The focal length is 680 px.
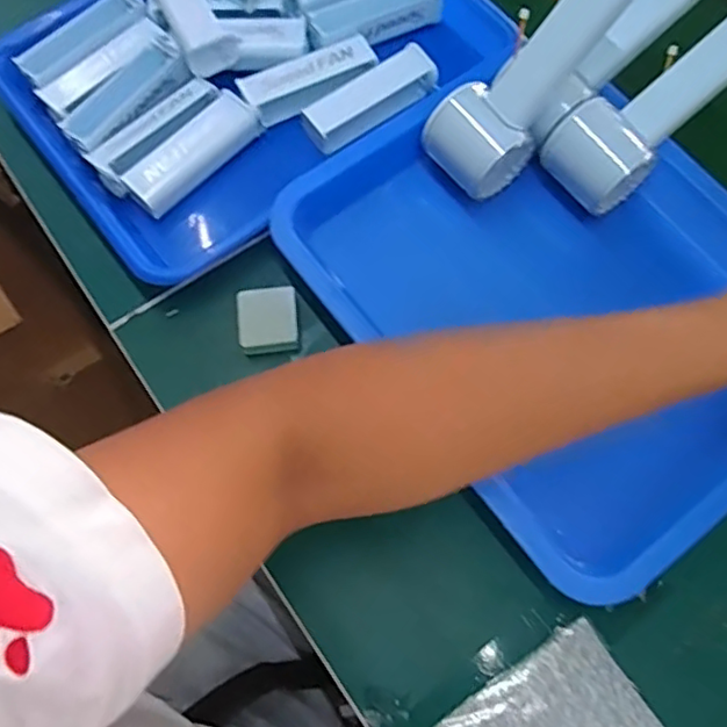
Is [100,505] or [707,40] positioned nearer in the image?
[100,505]

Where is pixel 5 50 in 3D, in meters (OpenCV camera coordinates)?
(-0.258, -0.226, 0.501)

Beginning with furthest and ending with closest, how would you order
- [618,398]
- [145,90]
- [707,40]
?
[145,90], [707,40], [618,398]

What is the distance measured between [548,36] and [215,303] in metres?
0.274

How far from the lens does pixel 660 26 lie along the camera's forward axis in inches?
18.06

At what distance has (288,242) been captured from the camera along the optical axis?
459 millimetres

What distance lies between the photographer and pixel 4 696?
17.2 centimetres

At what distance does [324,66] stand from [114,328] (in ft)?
0.795

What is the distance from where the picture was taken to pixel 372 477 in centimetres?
30.4

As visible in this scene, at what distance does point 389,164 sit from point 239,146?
11.0 centimetres

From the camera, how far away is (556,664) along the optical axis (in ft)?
1.253

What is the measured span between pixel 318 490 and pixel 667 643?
0.791 feet

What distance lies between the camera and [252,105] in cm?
48.8

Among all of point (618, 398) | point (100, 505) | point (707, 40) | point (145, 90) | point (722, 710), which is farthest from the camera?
point (145, 90)

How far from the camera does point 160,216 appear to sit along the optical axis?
0.479m

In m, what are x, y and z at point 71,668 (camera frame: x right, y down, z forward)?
(-0.081, 0.085, 0.188)

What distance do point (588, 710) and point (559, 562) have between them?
81mm

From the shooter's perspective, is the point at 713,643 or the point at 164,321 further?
the point at 164,321

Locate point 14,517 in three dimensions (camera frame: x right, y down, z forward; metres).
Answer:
(-0.099, 0.044, 0.194)

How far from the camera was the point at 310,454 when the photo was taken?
0.291 meters

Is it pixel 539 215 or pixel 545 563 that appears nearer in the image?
pixel 545 563

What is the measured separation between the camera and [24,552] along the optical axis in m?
0.191

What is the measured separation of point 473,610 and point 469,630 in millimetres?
11
